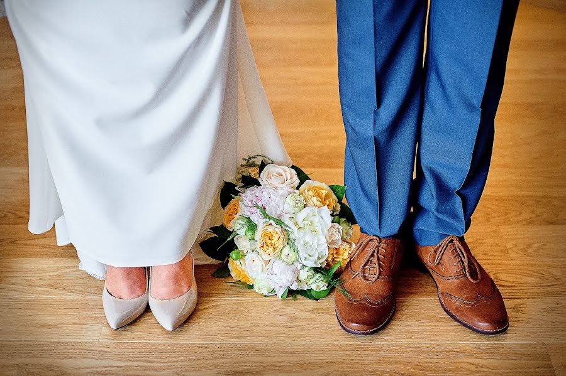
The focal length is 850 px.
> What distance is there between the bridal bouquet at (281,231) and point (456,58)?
approx 0.45 metres
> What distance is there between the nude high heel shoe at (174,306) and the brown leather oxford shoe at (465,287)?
approx 0.54 metres
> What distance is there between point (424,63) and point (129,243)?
approx 0.62 metres
